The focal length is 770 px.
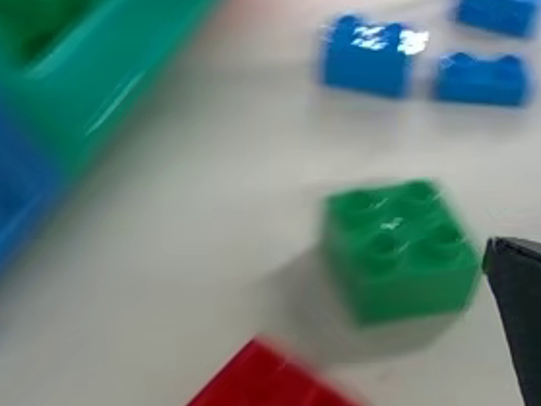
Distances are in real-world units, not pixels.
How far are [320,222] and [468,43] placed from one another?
12.0 cm

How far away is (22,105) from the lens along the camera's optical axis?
0.195 metres

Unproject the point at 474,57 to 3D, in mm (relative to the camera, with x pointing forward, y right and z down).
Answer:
(279, 71, -51)

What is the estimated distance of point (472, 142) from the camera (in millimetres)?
265

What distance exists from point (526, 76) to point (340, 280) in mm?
114

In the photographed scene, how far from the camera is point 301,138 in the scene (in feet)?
0.870

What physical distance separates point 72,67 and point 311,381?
4.34 inches

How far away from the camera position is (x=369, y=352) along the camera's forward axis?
20.1 centimetres

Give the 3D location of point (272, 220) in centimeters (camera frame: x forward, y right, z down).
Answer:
(23.6, 0.0, 0.5)

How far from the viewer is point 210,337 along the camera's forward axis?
0.667ft

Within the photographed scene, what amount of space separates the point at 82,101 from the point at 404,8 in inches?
6.52

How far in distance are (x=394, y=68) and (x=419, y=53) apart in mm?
35

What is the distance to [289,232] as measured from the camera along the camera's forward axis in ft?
0.762

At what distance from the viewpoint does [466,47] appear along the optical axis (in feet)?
1.008

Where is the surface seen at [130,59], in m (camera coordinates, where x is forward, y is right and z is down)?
(0.236, -0.044, -0.045)

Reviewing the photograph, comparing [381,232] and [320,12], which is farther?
[320,12]

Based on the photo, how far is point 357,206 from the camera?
8.20 inches

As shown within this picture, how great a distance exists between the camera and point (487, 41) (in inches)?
12.24

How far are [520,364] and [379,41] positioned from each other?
18.9 centimetres
